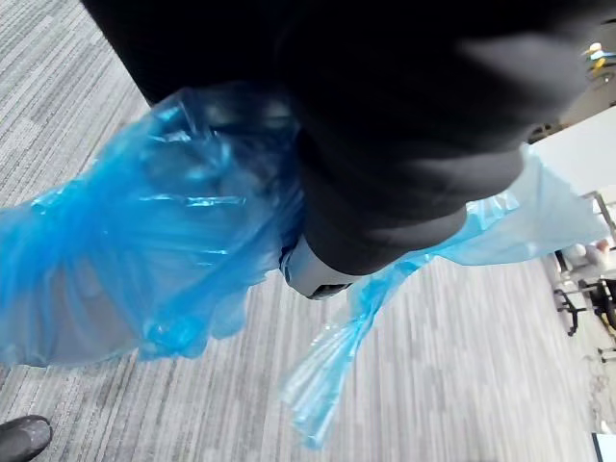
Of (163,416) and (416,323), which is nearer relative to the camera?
(163,416)

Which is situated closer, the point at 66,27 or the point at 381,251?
the point at 381,251

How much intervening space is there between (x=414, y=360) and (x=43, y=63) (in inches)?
54.83

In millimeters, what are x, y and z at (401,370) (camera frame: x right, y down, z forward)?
(318, 479, 1077)

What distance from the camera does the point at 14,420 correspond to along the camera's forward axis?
1.430 ft

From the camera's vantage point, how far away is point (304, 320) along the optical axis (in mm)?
836

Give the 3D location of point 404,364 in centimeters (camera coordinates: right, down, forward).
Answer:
(33.5, 46.6, 109.7)

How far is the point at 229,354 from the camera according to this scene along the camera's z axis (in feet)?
2.187

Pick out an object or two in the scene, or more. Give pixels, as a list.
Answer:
- bag (145, 249)

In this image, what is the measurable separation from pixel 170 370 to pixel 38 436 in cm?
20.4

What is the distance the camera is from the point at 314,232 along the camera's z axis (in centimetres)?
7.9

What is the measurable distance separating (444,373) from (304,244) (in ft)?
4.644

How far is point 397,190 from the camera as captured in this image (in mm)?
56

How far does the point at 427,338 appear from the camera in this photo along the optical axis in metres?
1.264

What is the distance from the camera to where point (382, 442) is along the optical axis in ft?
2.954

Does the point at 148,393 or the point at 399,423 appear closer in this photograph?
the point at 148,393

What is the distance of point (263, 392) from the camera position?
69.2cm

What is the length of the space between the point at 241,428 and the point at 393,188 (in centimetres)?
73.9
